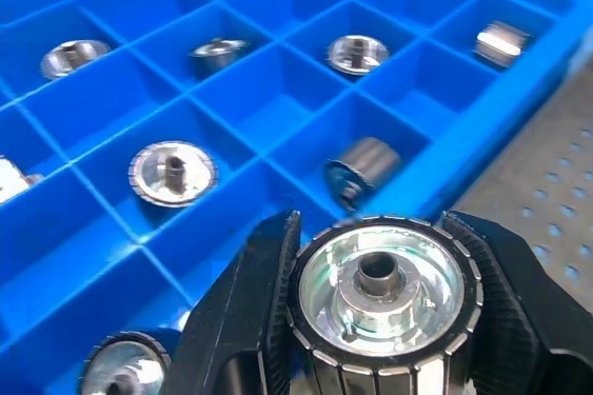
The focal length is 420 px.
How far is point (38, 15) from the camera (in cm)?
21.8
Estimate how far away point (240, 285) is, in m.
0.07
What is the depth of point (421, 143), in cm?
18.7
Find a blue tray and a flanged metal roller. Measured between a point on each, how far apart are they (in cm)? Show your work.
Blue tray: at (92, 261), depth ≈ 18.0 cm
Flanged metal roller: at (387, 295), depth ≈ 7.3 cm
Gap in the image plane ≈ 11.2 cm
Depth gap = 18.0 - 7.3 = 10.7 cm
Straight-line distance = √(gap in the image plane² + depth gap²) = √(11.2² + 10.7²) = 15.5 cm
